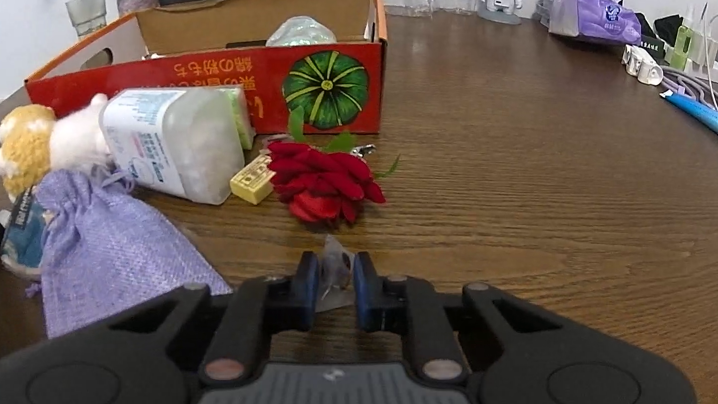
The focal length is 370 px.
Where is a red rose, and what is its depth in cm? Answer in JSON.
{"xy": [324, 185], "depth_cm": 17.8}
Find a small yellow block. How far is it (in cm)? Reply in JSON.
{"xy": [250, 182], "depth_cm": 21.9}
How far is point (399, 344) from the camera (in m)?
0.148
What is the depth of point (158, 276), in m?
0.155
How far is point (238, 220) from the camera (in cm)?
21.2
